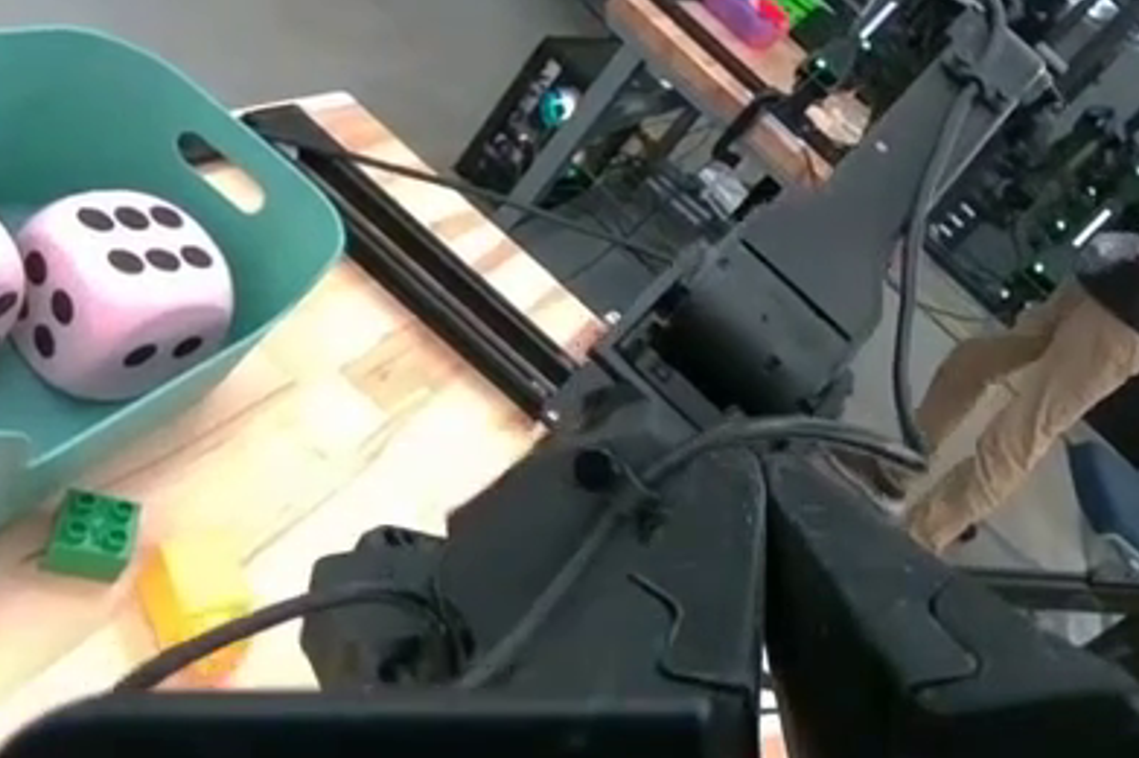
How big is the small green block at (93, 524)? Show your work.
Physical span ≈ 3.5 cm
Endpoints: (83, 575), (99, 495)
Apparent span = √((99 − 83)² + (575 − 495)²) = 82 px
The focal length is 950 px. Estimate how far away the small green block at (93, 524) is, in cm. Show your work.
Depth = focal length × physical span ÷ apparent span = 950 × 3.5 ÷ 82 = 40.5 cm
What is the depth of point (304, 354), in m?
0.608
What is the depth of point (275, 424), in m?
0.550
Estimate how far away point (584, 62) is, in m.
2.513
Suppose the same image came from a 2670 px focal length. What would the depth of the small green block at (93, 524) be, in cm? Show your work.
Depth = focal length × physical span ÷ apparent span = 2670 × 3.5 ÷ 82 = 114.0 cm
